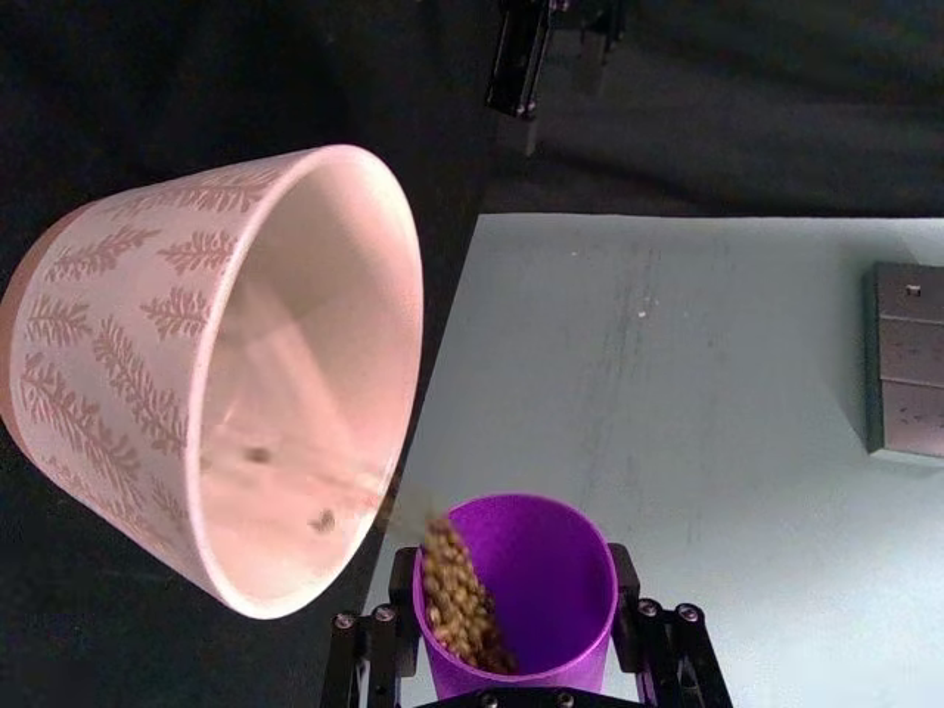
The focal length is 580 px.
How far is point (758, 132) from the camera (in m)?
0.768
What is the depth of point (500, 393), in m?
0.803
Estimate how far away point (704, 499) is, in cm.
70.7
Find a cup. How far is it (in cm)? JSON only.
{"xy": [211, 331], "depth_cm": 11.5}
